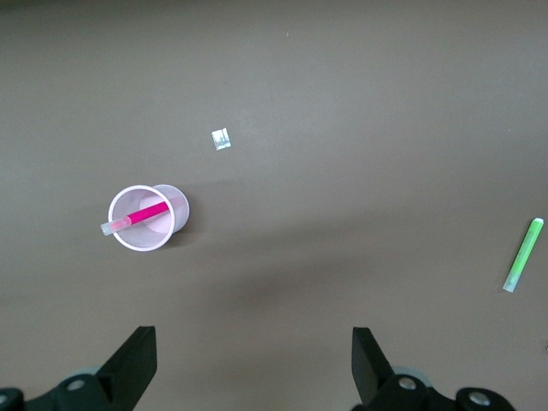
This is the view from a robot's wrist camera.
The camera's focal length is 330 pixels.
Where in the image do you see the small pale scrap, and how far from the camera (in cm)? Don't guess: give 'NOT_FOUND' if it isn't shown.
[223, 139], 52.5 centimeters
